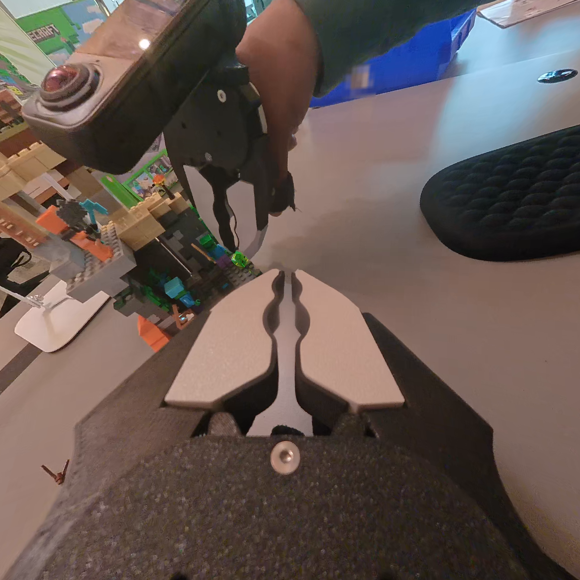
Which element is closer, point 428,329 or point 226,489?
point 226,489

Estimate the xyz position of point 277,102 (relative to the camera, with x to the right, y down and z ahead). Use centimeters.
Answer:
(-0.9, -13.3, 17.3)

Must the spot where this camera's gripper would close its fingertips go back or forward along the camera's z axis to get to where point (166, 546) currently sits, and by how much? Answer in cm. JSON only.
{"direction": "back", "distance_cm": 10.6}

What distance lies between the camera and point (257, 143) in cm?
15.5

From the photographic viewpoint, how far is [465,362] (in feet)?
0.505

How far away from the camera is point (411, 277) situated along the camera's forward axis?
0.203m

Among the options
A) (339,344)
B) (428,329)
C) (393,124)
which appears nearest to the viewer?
(339,344)

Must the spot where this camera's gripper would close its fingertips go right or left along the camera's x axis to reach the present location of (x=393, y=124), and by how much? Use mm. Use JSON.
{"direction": "right", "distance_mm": 159}

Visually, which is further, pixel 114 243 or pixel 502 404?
pixel 114 243

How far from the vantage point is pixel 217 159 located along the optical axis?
17.1cm

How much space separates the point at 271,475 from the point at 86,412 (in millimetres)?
275

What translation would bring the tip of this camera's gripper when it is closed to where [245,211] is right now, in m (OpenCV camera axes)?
(-0.035, -0.055, 0.055)

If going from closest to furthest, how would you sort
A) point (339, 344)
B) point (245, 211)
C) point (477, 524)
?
point (477, 524)
point (339, 344)
point (245, 211)

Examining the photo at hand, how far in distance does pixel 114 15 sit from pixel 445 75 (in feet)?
1.750

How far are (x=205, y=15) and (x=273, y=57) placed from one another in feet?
0.207

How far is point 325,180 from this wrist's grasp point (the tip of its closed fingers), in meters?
0.249

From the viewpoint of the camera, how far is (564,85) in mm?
287

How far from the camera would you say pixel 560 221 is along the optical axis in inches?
6.62

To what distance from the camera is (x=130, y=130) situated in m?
0.102

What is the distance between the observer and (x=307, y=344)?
81 mm

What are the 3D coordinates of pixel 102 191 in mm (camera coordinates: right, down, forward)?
(-161, -84, 209)

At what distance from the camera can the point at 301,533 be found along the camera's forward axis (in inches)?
1.57

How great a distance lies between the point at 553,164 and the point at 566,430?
20.6cm

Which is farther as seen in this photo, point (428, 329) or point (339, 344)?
point (428, 329)

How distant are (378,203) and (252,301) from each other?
0.758 feet

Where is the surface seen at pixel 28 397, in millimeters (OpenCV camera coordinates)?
(-290, 119, 270)

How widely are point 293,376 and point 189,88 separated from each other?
0.609 ft
